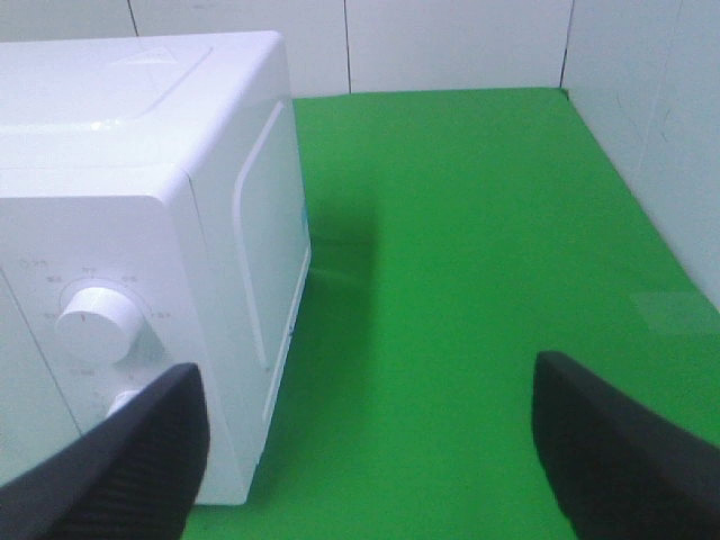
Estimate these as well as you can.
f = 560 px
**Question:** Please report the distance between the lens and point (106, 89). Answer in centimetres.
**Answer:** From where the picture was taken, point (106, 89) is about 33.6 centimetres away.

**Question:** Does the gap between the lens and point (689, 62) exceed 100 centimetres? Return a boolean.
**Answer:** false

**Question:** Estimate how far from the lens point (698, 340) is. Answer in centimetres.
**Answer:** Point (698, 340) has a depth from the camera of 47.7 centimetres.

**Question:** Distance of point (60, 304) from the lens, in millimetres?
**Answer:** The depth of point (60, 304) is 289 millimetres.

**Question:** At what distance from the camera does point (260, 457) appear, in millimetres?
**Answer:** Seen from the camera, point (260, 457) lies at a depth of 408 millimetres.

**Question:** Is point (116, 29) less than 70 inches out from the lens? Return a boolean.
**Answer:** true

